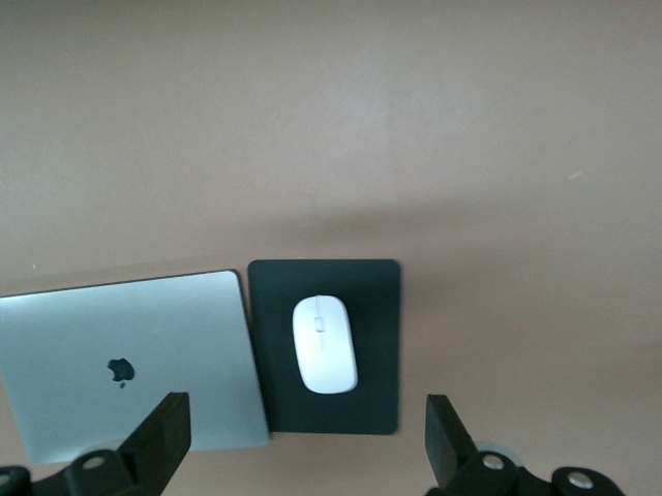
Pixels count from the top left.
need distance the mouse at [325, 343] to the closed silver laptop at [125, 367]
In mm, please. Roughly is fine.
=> 230
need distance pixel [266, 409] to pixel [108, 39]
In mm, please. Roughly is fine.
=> 419
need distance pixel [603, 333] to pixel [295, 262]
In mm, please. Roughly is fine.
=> 331
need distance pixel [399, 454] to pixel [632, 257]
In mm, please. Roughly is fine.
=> 325
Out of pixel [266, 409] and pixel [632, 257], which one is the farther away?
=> pixel [266, 409]
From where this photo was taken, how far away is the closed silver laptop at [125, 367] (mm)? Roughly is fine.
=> 446
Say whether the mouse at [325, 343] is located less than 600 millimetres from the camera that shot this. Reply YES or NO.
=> YES
